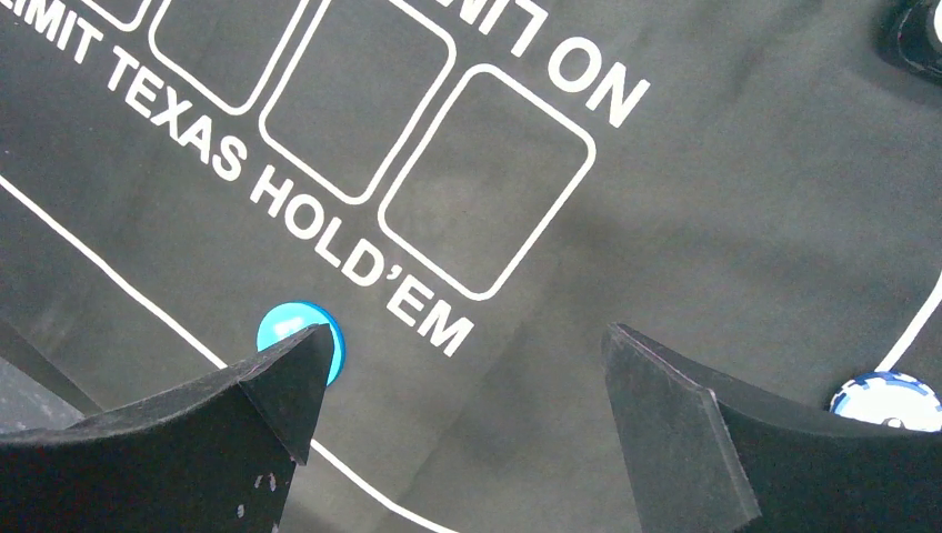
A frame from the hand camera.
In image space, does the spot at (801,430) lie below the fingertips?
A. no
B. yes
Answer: B.
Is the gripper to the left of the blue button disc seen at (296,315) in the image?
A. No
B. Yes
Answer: A.
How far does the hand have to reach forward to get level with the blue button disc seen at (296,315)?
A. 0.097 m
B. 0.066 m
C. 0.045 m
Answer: B.
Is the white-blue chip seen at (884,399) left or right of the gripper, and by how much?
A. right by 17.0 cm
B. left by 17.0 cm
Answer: A.
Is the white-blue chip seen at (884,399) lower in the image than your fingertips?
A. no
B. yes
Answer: B.
